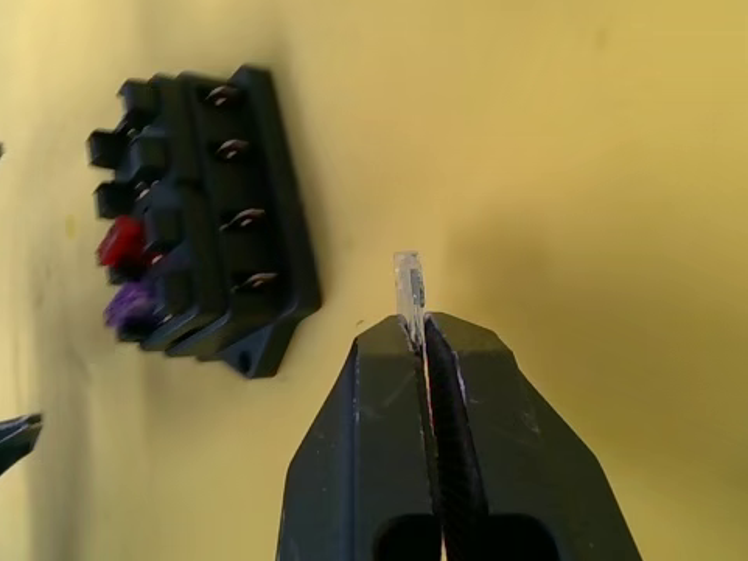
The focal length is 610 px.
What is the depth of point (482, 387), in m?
0.07
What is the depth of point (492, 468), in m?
0.06
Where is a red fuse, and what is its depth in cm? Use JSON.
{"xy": [123, 246], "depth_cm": 14.5}
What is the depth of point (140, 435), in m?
0.21
